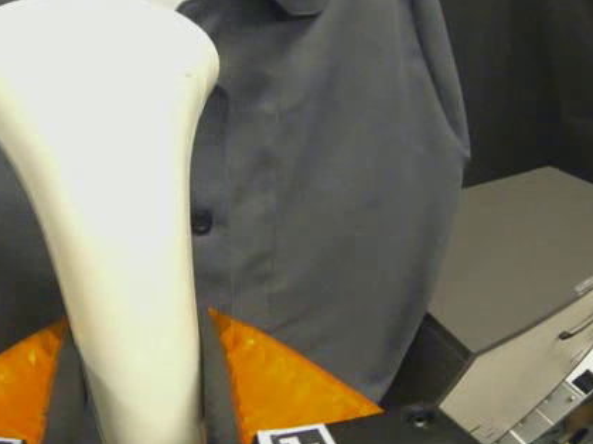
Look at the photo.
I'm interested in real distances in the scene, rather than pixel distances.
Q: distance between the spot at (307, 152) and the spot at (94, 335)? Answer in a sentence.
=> The Euclidean distance from the spot at (307, 152) to the spot at (94, 335) measures 24.3 cm.
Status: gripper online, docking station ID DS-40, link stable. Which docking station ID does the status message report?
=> The status message reports the docking station ID as DS-40.
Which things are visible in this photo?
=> A pale flared object, orange gripper fingers, a shirt, a cabinet
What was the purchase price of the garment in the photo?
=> The photo cannot tell its price.
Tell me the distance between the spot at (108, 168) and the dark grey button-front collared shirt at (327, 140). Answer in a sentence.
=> The spot at (108, 168) and the dark grey button-front collared shirt at (327, 140) sit about 24.5 cm from each other.
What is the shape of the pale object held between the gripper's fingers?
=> It is a long, rounded form that flares outward towards its upper end.
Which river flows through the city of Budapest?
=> The Danube
